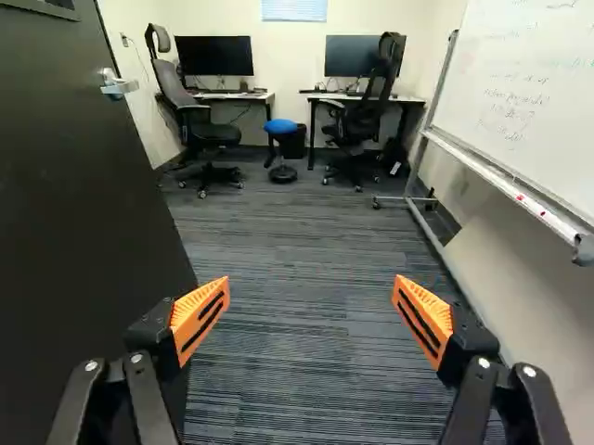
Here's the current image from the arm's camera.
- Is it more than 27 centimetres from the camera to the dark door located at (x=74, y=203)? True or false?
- true
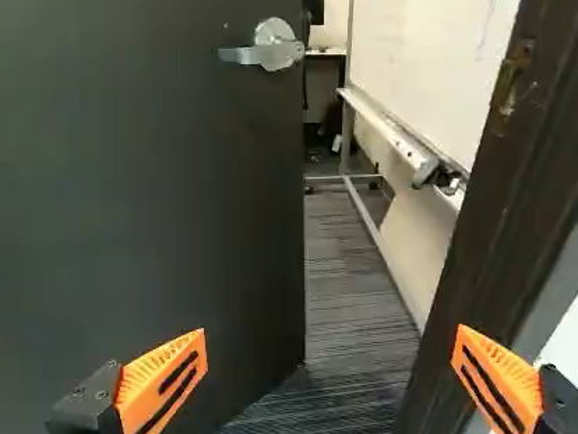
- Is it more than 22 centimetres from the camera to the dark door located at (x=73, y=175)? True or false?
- true
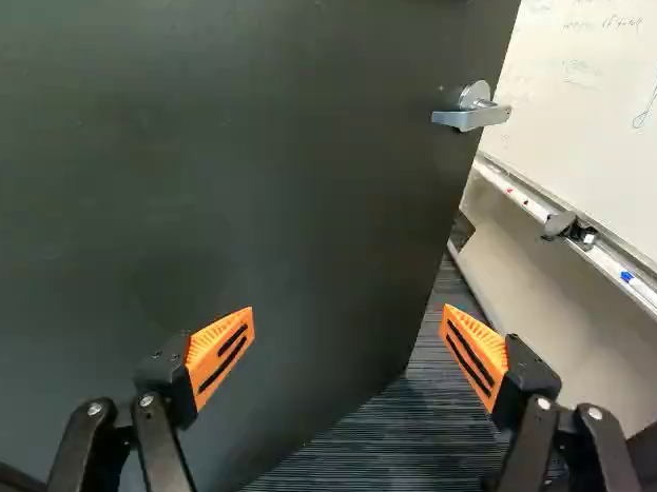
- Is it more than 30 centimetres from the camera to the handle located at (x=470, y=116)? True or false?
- true
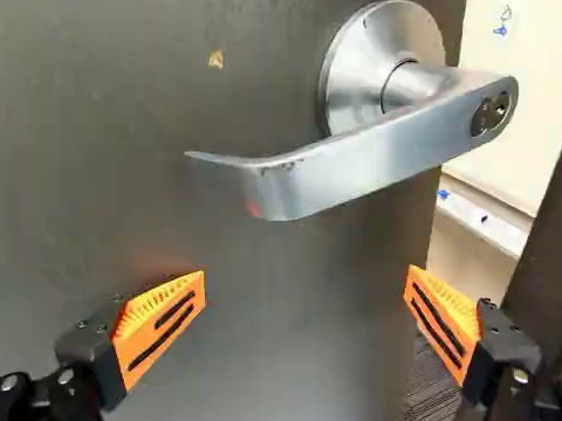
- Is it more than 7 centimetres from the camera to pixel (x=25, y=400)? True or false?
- true
